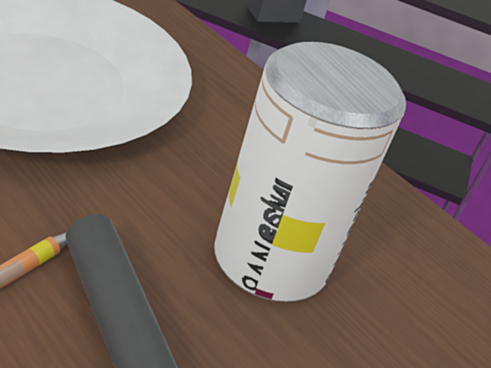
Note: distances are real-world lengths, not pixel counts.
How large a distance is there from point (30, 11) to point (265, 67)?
0.886ft

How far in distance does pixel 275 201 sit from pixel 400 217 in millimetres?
150

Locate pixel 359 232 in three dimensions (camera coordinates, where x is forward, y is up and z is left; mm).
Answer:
(424, -30, -69)

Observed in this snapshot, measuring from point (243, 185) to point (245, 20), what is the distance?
110.6cm

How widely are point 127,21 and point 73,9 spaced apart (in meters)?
0.042

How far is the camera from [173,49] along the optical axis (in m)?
0.496

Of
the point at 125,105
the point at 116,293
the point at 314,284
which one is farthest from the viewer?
the point at 125,105

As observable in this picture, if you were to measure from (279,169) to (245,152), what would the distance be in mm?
26

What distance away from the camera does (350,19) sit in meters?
2.406

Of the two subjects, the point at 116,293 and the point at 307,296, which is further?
the point at 307,296

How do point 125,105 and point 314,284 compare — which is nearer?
point 314,284

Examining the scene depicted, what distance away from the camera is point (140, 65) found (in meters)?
0.492

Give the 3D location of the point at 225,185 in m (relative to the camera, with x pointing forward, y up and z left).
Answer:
(0.429, -0.001, 0.012)

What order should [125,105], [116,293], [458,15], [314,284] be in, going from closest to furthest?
[116,293] → [314,284] → [125,105] → [458,15]

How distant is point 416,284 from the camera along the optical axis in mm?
401

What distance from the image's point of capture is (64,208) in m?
0.382

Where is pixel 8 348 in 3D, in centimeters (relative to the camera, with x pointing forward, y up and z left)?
(30.9, -7.3, 10.5)

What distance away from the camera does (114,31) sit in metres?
0.513

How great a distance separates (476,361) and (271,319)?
112 millimetres

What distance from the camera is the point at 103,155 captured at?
0.424m

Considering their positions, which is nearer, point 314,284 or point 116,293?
point 116,293

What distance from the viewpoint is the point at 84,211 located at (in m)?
0.384

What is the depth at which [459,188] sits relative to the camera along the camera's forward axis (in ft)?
4.697
